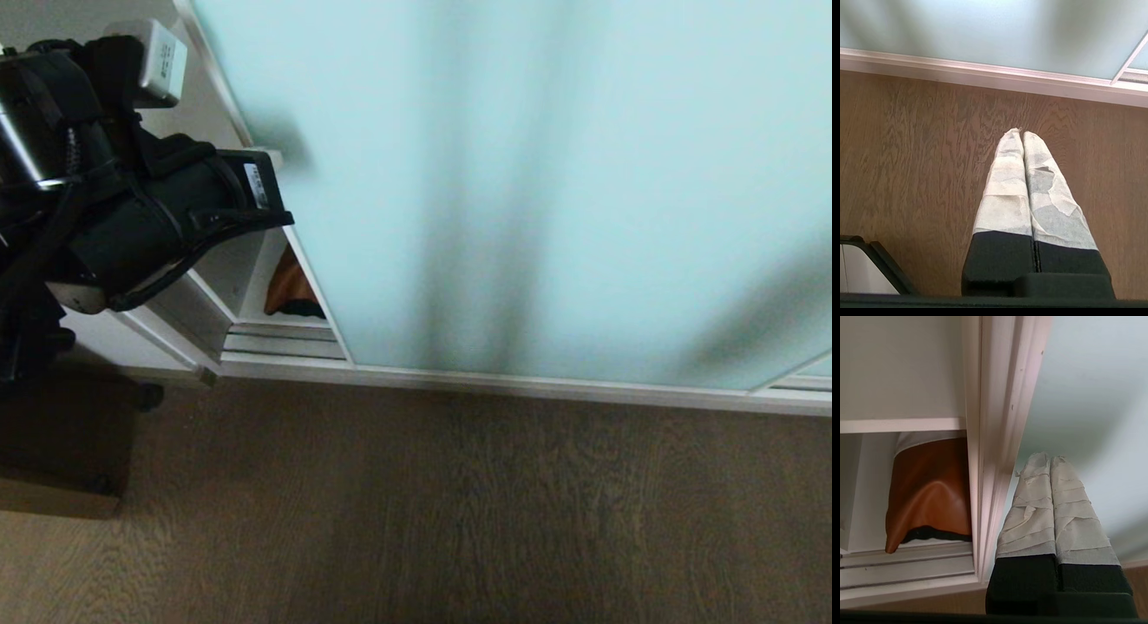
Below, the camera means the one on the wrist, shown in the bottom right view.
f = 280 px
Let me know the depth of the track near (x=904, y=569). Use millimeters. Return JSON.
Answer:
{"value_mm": 632}
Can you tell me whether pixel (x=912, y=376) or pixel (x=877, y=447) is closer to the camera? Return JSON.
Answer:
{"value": "pixel (x=912, y=376)"}
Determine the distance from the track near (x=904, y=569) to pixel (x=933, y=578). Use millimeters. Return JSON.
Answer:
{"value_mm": 67}
